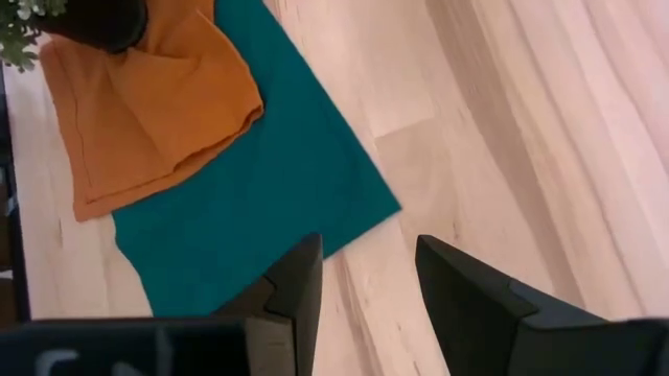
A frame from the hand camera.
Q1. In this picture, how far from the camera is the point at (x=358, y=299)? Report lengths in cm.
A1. 24.1 centimetres

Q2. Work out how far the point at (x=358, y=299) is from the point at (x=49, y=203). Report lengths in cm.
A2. 33.1 centimetres

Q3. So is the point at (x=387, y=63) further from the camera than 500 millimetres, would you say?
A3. no

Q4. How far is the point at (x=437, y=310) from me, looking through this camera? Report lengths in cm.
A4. 9.0 centimetres

